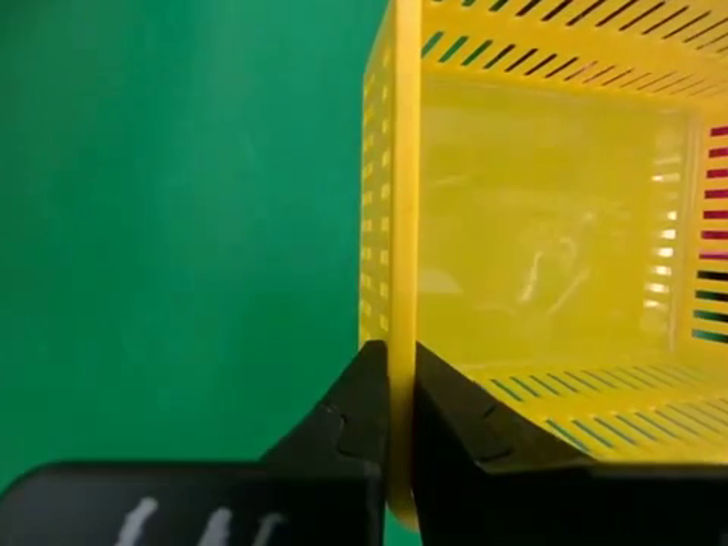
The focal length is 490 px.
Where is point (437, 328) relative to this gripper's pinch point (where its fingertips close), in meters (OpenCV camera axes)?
(0.024, 0.003, 0.089)

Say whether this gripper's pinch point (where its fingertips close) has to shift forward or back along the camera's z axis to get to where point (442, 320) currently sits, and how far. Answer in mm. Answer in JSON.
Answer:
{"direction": "forward", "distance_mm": 89}

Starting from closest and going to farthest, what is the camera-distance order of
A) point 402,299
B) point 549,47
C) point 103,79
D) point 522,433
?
point 522,433 → point 402,299 → point 549,47 → point 103,79

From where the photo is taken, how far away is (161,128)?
0.23 metres

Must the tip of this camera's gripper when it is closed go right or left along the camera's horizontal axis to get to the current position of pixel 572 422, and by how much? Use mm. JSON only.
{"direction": "right", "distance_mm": 68}

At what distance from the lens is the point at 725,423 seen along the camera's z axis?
7.21 inches

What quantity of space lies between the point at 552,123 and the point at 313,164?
11.5 centimetres

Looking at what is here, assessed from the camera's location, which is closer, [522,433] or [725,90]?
[522,433]

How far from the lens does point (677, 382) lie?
0.708 ft

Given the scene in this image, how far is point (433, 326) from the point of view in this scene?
0.648 ft

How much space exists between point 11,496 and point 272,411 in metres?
0.18

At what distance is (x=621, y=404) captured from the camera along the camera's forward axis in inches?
7.61

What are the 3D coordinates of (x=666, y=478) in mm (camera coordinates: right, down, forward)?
(21, 15, 35)

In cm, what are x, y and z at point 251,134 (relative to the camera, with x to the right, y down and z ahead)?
(-5.7, -7.0, 24.6)

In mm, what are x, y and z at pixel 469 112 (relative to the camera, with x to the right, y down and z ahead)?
(42, -65, 200)

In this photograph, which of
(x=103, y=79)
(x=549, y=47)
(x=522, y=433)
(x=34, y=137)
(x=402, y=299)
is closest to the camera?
(x=522, y=433)

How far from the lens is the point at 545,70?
0.20 m

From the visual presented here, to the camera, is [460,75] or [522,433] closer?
[522,433]

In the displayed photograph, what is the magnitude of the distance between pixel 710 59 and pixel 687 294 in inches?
4.03

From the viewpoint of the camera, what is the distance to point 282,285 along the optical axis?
228 mm

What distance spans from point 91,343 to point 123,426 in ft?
0.12

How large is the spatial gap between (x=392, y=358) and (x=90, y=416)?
0.15 metres

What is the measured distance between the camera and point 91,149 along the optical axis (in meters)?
0.21

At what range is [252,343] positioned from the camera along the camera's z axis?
21.5 centimetres

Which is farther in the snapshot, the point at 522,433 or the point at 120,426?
the point at 120,426

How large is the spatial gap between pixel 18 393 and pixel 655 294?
27.3 cm

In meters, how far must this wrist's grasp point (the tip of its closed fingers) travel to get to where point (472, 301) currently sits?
0.10
